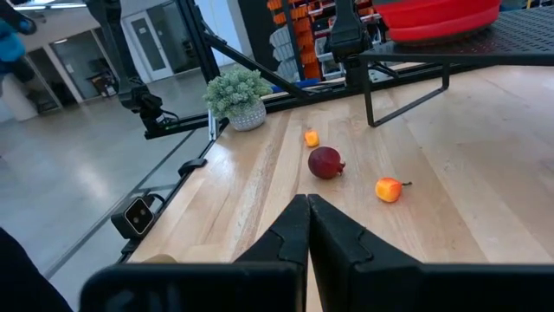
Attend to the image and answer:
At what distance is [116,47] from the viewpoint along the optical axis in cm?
71.3

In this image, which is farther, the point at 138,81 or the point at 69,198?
the point at 69,198

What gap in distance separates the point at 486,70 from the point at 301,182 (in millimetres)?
508

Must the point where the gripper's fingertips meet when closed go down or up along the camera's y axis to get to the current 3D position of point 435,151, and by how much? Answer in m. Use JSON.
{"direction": "up", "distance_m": 0.029}

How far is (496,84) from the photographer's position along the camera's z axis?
537 mm

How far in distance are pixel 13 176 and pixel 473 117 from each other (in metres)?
5.251

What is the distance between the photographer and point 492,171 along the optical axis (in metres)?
0.339

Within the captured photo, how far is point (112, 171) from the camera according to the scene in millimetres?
3059

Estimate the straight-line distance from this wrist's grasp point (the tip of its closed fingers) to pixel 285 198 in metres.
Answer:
0.304

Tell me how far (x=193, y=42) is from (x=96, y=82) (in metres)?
5.466

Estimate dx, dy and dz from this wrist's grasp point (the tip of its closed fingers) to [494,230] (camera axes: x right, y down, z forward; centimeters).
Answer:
(20.1, 5.2, 16.1)

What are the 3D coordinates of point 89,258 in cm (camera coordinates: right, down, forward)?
(-123.9, 66.1, 182.2)

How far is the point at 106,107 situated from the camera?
5.330 meters

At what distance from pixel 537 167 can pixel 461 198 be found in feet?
0.333

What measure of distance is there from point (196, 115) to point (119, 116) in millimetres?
5218

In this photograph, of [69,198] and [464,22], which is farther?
[69,198]

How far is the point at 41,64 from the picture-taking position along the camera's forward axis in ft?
15.778

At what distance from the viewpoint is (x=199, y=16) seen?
670mm

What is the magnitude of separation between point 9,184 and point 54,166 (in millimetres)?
541

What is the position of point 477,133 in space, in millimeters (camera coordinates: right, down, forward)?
(298, -36, 415)

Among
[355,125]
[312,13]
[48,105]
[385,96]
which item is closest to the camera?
[355,125]

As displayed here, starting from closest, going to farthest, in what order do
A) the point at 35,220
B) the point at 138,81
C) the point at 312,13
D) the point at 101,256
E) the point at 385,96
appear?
the point at 385,96 < the point at 138,81 < the point at 101,256 < the point at 312,13 < the point at 35,220

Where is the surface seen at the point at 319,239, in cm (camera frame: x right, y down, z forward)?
(1.2, 2.4, 8.1)

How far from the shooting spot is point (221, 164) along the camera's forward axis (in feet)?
1.860

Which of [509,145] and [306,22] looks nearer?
[509,145]

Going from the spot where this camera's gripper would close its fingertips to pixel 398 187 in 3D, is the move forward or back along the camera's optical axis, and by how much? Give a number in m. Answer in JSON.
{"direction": "forward", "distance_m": 0.226}

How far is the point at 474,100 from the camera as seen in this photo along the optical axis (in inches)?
19.82
